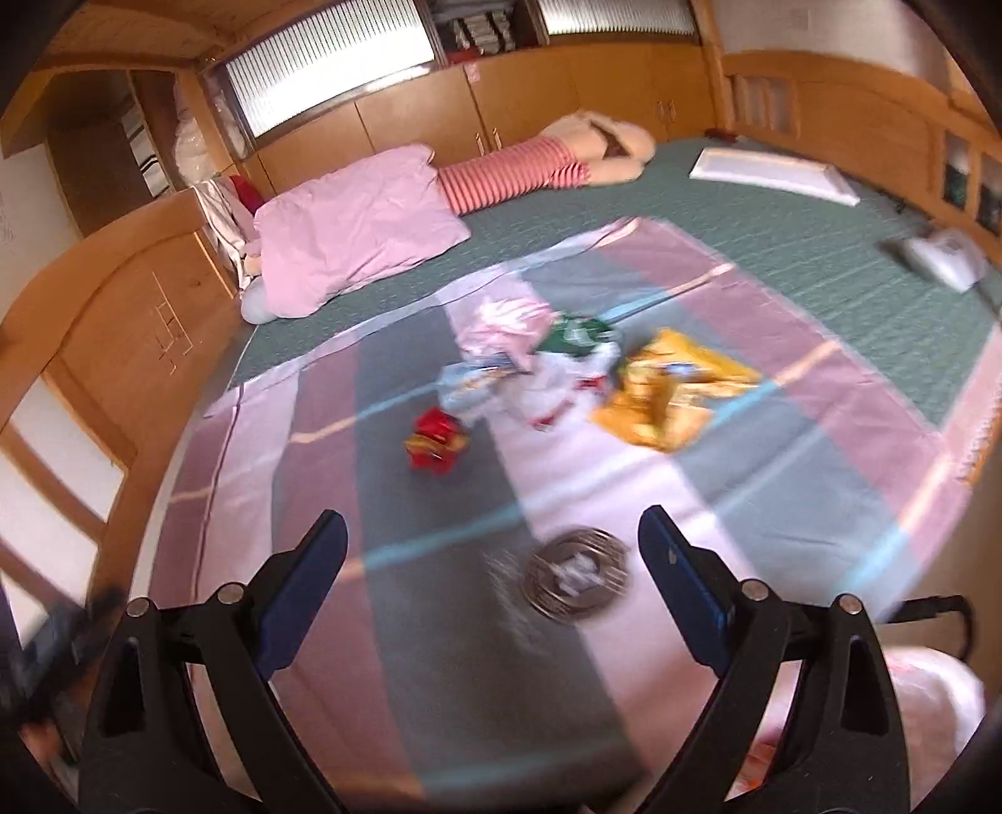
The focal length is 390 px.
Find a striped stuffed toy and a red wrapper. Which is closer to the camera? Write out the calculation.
Striped stuffed toy: pixel (520, 170), depth ≈ 88.8 cm
Red wrapper: pixel (437, 442), depth ≈ 36.5 cm
Comparison: 36.5 < 88.8
Answer: red wrapper
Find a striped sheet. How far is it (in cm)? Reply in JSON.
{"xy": [627, 489], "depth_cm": 29.8}
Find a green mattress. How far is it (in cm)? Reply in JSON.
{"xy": [783, 251], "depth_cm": 47.3}
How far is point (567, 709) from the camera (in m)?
0.19
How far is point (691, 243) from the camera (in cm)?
52.1
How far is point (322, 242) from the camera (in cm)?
75.5
